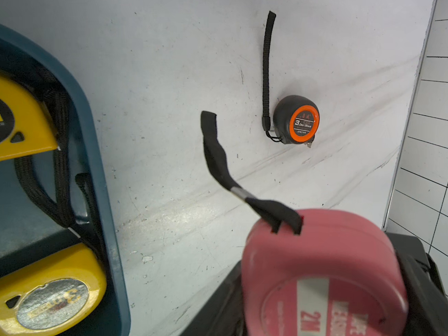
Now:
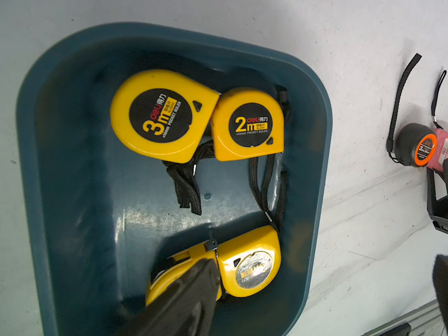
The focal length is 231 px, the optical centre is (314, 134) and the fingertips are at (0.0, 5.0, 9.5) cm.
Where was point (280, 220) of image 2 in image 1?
[98, 233]
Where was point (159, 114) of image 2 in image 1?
out of view
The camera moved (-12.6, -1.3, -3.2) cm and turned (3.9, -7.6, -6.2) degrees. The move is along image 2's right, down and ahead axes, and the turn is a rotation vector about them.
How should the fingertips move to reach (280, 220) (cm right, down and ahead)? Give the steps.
Match in image 1: (98, 233)
Lens distortion: small
With the camera's turn undone = (98, 233) rotated by (-3.9, 7.6, 6.2) degrees = (136, 220)
Parallax in x = 136 - 280 = -144 px
Pixels from centre = 136 - 314 = -178 px
Depth = (focal length * move right - pixels from centre * move ahead) / parallax = (231 * (-12.6) - (-178) * (-3.2)) / (-144) = (-2910.6 - 569.6) / (-144) = -3480.2 / (-144) = 24.2 cm
Right of the camera: about -3.6 cm
Down from the camera: about 8.4 cm
Offset = (right, down, depth) - fingertips = (-3.6, 8.4, 24.2) - (0.0, 5.0, 9.5) = (-3.6, 3.4, 14.7) cm
Would closing now pinch that exact spot? no
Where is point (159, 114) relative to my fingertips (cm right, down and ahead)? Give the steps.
Match in image 1: out of view, so can't triangulate
Depth by eye: about 15.0 cm
Right of the camera = (x - centre x) * depth / focal length = (159 - 314) * 15.0 / 231 = -10.1 cm
Down from the camera = (y - centre y) * depth / focal length = (114 - 134) * 15.0 / 231 = -1.3 cm
Offset = (right, down, depth) - fingertips = (-10.1, -1.3, 15.0) - (0.0, 5.0, 9.5) = (-10.1, -6.3, 5.5) cm
Would closing now pinch that exact spot? no
